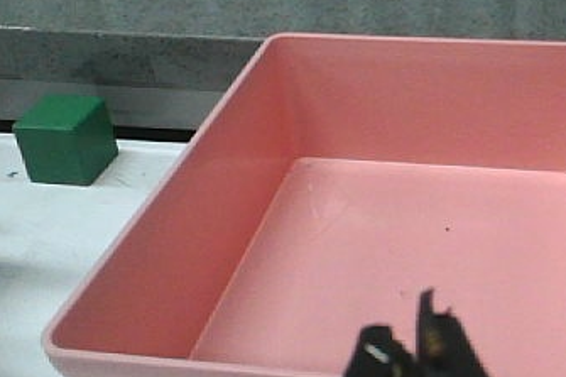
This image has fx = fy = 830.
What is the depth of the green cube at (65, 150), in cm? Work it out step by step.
True size ≈ 6.7 cm
Edges: (65, 95), (65, 183)
Apparent size = 183 − 95 = 88 px
Depth = focal length × true size ÷ apparent size = 830 × 6.7 ÷ 88 = 63.2 cm
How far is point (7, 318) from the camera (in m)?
0.501
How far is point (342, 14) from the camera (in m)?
0.644
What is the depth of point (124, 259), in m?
0.391
